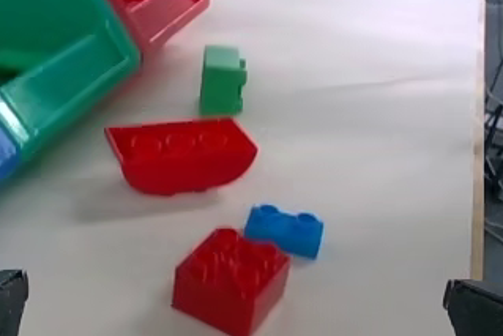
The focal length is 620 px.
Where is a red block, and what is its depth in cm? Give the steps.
Location: (232, 281)
Edges: (186, 257), (275, 302)
Size in pixels = √((275 − 186)² + (302 − 257)²) = 100 px
True size ≈ 3.5 cm
Depth = focal length × true size / size in pixels = 620 × 3.5 / 100 = 21.7 cm
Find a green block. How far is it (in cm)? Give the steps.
Location: (226, 73)
Edges: (202, 81), (246, 81)
Size in pixels = 246 − 202 = 44 px
True size ≈ 2.4 cm
Depth = focal length × true size / size in pixels = 620 × 2.4 / 44 = 33.8 cm
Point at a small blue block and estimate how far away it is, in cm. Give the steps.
Location: (295, 234)
Edges: (248, 221), (321, 239)
Size in pixels = √((321 − 248)² + (239 − 221)²) = 75 px
True size ≈ 3.0 cm
Depth = focal length × true size / size in pixels = 620 × 3.0 / 75 = 24.8 cm
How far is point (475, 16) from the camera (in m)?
0.53
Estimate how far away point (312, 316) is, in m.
0.22
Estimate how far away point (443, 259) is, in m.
0.25
